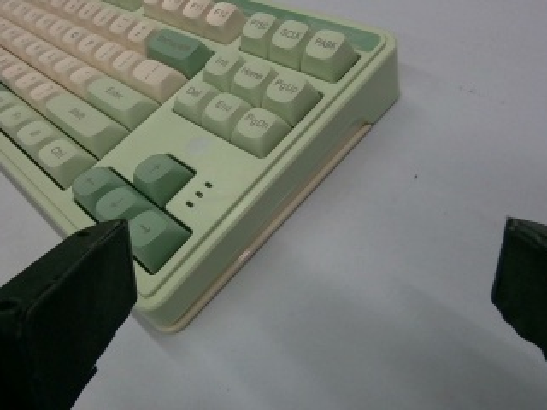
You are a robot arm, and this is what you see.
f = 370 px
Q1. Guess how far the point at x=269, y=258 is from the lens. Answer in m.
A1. Approximately 0.144 m.

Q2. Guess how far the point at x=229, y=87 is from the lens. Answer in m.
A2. Approximately 0.161 m.

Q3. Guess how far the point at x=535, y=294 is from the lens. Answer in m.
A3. Approximately 0.074 m.

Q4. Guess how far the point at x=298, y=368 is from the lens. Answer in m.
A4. Approximately 0.119 m.

